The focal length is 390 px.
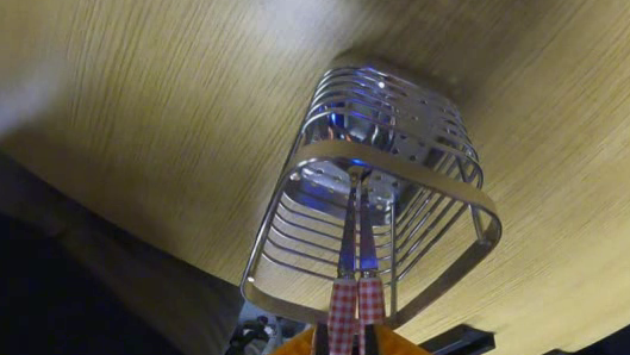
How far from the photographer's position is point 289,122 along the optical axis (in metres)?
0.21

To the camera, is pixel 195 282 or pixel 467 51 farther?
pixel 195 282

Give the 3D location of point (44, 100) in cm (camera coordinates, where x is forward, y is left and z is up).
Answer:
(23.5, 20.2, 6.3)

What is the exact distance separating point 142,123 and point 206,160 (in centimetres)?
5.0

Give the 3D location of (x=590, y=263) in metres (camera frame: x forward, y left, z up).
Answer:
(0.242, -0.211, -0.079)

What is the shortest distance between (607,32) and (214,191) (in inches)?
10.06

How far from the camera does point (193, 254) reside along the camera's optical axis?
31.2 cm

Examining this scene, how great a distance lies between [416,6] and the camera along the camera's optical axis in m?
0.16

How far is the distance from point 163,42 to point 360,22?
4.16 inches

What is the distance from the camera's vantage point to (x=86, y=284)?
28.7 cm

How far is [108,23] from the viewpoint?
0.611ft

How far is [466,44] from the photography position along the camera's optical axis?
0.16 m

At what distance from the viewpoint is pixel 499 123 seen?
18.5 centimetres

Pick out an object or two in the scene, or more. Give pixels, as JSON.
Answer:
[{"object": "wire cutlery holder", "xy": [372, 195]}]

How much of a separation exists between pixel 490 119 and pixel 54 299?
0.34 m

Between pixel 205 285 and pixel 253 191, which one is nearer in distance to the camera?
pixel 253 191

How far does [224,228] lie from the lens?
27.8cm

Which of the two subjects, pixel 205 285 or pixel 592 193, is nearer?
pixel 592 193
